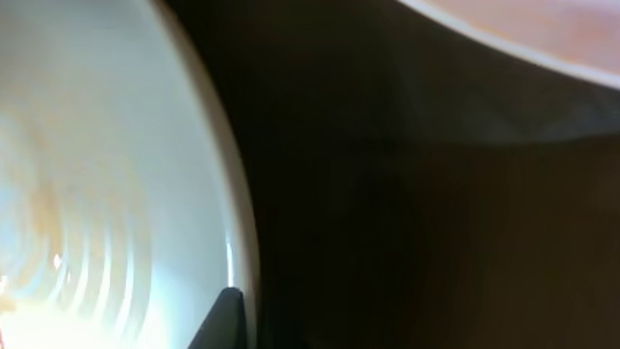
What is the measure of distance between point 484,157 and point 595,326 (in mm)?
33

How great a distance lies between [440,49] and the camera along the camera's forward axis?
0.086 metres

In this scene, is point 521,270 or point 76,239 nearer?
point 521,270

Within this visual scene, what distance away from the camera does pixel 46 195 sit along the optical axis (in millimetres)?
127

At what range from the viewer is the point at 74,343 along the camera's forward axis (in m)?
0.133

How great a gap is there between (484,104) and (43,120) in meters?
0.109

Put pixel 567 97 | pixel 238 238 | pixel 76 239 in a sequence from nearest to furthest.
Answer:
pixel 567 97 < pixel 238 238 < pixel 76 239

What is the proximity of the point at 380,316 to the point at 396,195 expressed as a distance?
2.5cm

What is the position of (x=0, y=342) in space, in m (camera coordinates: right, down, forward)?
(-0.098, 0.053, 0.143)

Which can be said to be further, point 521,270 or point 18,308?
point 18,308

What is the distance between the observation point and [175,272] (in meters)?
0.117

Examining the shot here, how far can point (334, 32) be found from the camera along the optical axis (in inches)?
3.58

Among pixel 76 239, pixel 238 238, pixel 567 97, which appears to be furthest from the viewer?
pixel 76 239

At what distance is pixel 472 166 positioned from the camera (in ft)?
0.291

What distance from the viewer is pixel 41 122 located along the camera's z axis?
0.399 feet

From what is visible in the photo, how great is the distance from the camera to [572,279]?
0.287 feet

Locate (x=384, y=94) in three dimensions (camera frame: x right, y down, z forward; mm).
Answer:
(14, -15, 91)

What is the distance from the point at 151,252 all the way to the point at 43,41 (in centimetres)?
6.2

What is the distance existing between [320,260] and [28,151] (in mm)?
88

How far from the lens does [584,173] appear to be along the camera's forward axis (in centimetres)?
8.3

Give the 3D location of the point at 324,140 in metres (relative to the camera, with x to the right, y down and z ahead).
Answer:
(0.003, -0.007, 0.096)

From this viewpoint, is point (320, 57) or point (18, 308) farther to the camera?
point (18, 308)

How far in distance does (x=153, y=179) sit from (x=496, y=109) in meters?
0.077
